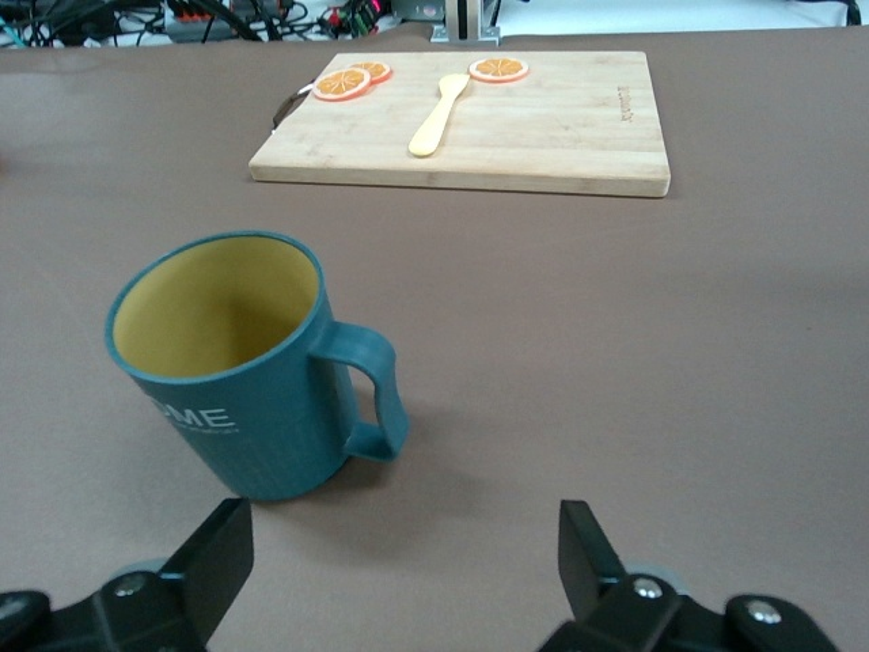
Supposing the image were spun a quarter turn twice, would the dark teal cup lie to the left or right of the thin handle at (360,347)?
right
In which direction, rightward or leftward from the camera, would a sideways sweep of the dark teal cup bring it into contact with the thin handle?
rightward
